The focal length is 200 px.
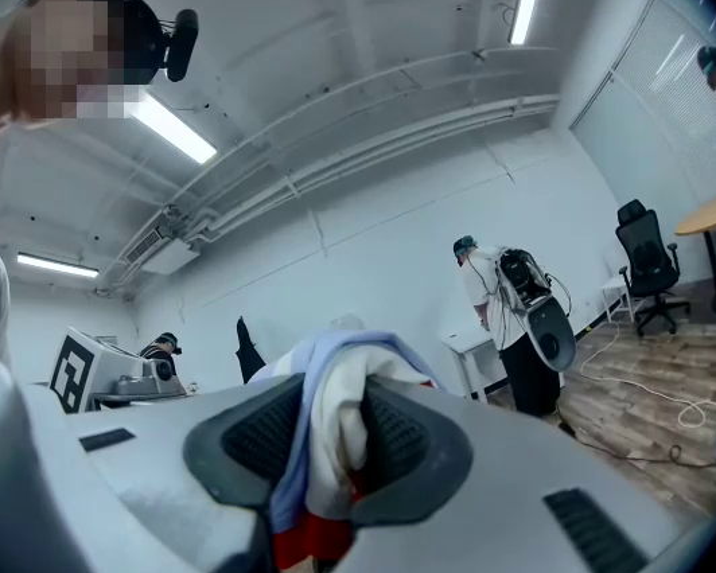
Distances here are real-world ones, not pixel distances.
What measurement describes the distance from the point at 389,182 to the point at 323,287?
1370mm

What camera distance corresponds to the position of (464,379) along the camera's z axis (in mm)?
1743

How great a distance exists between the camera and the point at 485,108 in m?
1.444

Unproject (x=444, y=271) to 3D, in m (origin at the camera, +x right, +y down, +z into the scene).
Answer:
(0.842, -0.141, 1.914)

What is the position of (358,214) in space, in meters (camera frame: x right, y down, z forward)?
(0.016, -0.775, 2.111)

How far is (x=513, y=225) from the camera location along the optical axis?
5.981 feet

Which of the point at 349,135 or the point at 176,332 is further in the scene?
the point at 176,332

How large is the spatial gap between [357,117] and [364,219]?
137.4cm

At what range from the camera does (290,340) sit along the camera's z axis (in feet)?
6.796

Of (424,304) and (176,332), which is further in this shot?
(176,332)

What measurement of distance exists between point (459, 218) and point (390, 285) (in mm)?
996

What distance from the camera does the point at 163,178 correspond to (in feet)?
4.584

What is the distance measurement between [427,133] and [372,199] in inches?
34.70

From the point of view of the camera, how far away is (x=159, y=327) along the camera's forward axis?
2434 millimetres

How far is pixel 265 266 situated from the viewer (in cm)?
221.7

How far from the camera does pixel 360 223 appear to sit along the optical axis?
2.097 meters

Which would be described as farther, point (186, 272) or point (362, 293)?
point (186, 272)

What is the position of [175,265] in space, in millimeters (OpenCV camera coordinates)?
(-2500, -249, 2153)

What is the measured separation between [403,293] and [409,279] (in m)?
0.158

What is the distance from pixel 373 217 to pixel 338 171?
0.596 meters

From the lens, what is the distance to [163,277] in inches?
99.56

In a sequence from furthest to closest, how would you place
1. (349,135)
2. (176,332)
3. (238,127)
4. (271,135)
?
(176,332) > (349,135) > (271,135) > (238,127)

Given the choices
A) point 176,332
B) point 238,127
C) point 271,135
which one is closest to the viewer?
point 238,127
